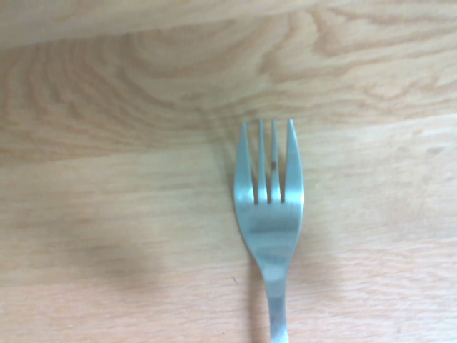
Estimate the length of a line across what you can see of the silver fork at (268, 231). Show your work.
True size ≈ 2.3 cm
Endpoints: (241, 231), (299, 231)
Apparent size = 299 − 241 = 58 px
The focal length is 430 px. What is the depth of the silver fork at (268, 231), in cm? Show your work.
Distance = focal length × true size ÷ apparent size = 430 × 2.3 ÷ 58 = 17.1 cm
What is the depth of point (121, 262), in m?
0.180
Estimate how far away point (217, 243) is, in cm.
18.0
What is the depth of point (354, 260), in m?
0.178
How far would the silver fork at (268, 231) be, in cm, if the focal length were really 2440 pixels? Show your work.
Distance = focal length × true size ÷ apparent size = 2440 × 2.3 ÷ 58 = 96.8 cm
